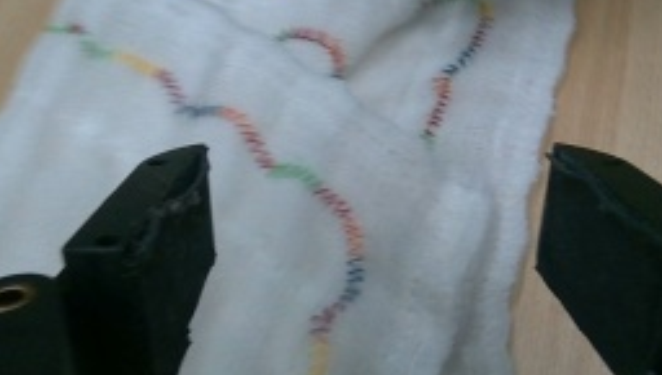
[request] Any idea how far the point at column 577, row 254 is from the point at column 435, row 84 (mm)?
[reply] 95 mm.
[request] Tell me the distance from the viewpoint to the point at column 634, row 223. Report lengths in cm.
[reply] 7.7 cm.
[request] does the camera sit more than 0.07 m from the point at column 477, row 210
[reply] Yes.
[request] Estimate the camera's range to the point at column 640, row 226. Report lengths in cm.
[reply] 7.6 cm.
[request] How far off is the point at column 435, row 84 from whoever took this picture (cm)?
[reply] 17.5 cm.
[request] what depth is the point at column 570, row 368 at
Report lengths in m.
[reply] 0.133 m.
